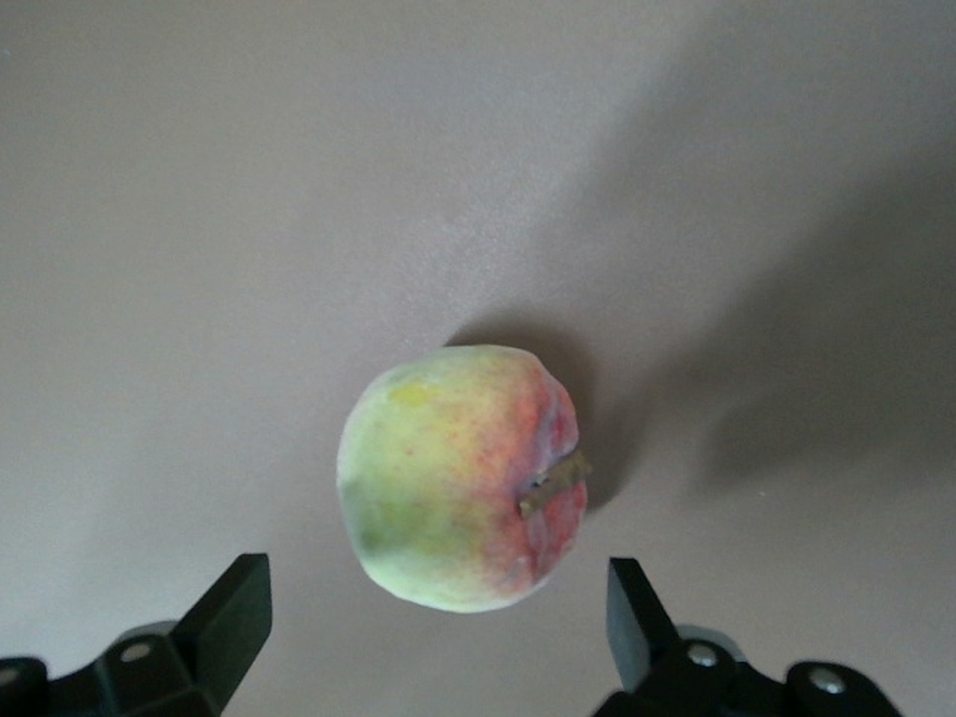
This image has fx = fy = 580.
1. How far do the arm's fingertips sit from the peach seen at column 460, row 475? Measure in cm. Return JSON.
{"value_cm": 3.6}
